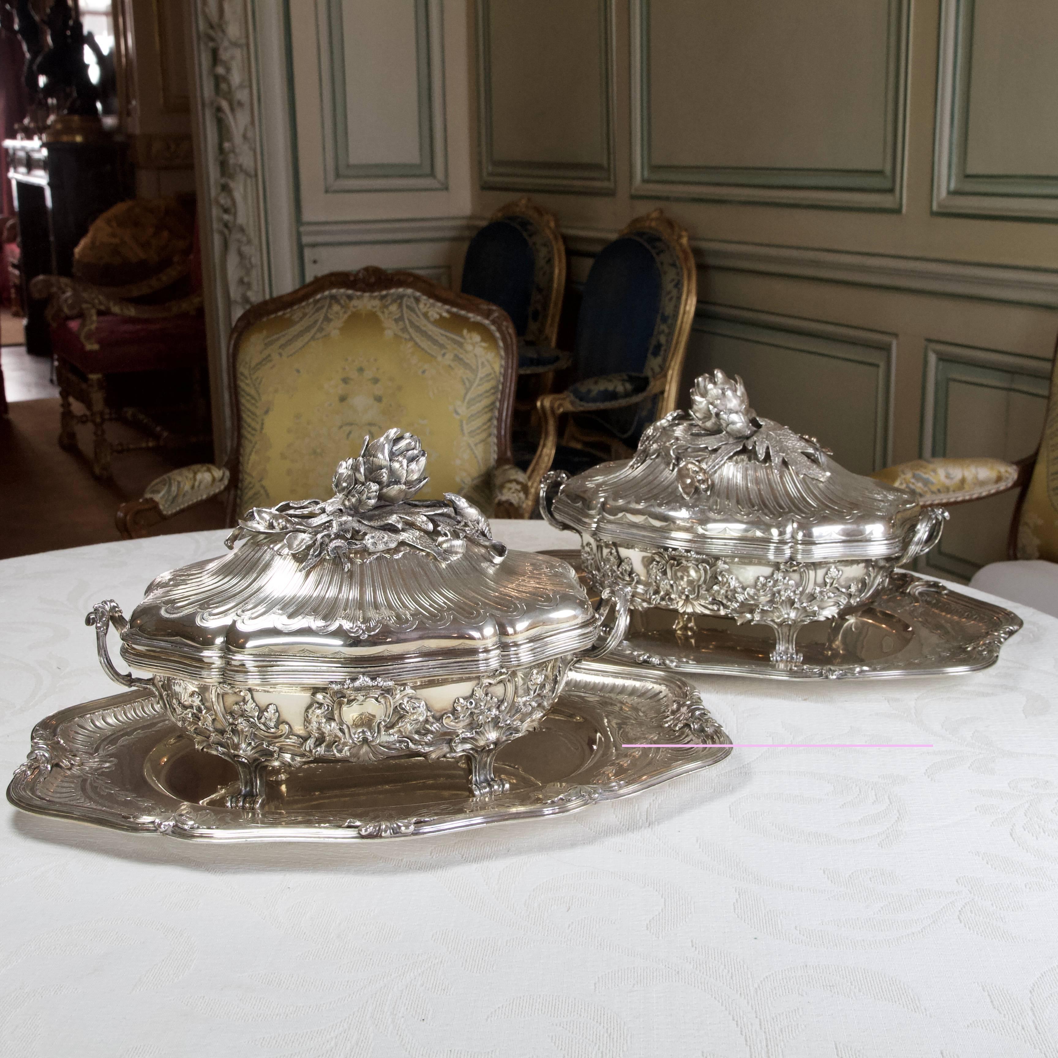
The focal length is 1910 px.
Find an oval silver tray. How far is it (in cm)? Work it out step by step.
Position in the image: (367, 799)
Edge pixels: (7, 793), (727, 746)
Size in the image = sqrt((727 - 7)^2 + (793 - 746)^2) = 722 px
Real size: about 53.6 cm
Distance = focal length * real size / size in the image = 1910 * 53.6 / 722 = 141.8 cm
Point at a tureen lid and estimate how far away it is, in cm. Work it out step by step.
Position in the image: (359, 590)
Edge pixels: (134, 612), (570, 573)
Size in the image = sqrt((570 - 134)^2 + (612 - 573)^2) = 438 px
Real size: about 31.7 cm
Distance = focal length * real size / size in the image = 1910 * 31.7 / 438 = 138.2 cm
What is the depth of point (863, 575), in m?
1.65
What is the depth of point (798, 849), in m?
1.35
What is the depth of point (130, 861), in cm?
133.0
